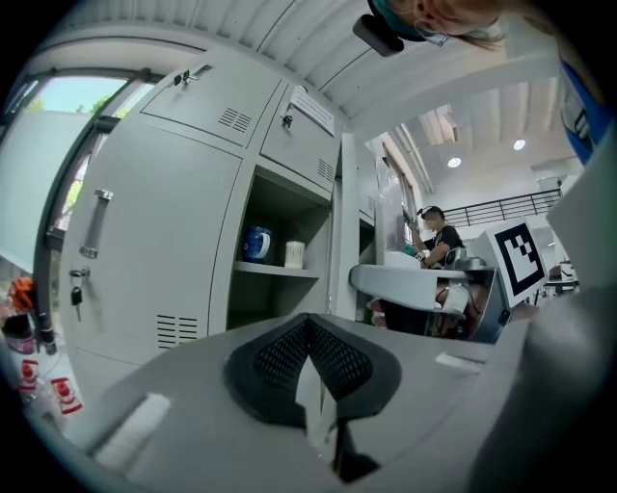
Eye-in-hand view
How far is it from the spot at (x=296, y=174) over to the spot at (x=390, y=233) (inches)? Approximately 25.8 inches.
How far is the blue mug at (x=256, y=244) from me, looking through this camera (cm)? The blue mug at (x=256, y=244) sits about 34.1 centimetres away.
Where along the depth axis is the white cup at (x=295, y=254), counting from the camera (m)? 0.409 metres or so.
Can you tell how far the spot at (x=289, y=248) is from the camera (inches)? Close to 16.2 inches.
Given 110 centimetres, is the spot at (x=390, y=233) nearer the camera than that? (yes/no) yes
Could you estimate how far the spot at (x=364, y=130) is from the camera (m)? Roughly 1.293 metres.
